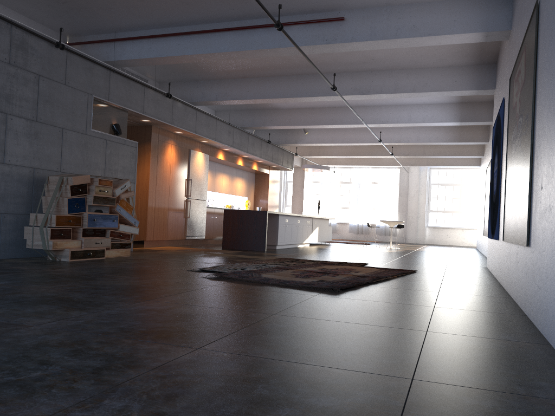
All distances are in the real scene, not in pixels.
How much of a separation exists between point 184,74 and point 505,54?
6.86 metres

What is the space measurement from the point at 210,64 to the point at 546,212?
8326 millimetres

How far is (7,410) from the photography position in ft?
5.37

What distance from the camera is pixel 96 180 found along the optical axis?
7344mm

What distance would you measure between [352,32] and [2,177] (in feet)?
17.8

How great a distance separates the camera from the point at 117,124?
8.89 metres

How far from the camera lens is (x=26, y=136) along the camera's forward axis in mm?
7003

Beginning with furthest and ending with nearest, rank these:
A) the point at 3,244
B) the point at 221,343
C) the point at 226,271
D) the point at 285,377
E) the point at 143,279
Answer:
the point at 3,244
the point at 226,271
the point at 143,279
the point at 221,343
the point at 285,377

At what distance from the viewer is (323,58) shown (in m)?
9.48

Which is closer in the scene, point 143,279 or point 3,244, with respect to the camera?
point 143,279

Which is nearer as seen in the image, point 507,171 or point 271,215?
point 507,171

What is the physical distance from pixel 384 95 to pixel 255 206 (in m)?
8.34

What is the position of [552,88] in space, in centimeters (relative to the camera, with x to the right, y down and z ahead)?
(177, -90, 333)

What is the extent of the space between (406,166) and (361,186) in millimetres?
3828

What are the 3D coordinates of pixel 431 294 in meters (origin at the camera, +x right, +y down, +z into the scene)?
(1.40, 0.81, 5.06)

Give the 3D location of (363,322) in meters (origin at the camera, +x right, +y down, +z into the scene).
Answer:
(0.47, 0.74, 3.44)

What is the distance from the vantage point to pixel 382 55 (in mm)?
9142

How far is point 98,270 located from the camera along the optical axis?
586 centimetres

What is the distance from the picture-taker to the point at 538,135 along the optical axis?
3.85 meters

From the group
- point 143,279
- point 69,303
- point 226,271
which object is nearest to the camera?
point 69,303

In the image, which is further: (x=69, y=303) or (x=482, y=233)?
(x=482, y=233)

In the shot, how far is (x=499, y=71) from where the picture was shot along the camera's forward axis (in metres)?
8.30

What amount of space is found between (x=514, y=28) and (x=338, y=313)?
473cm
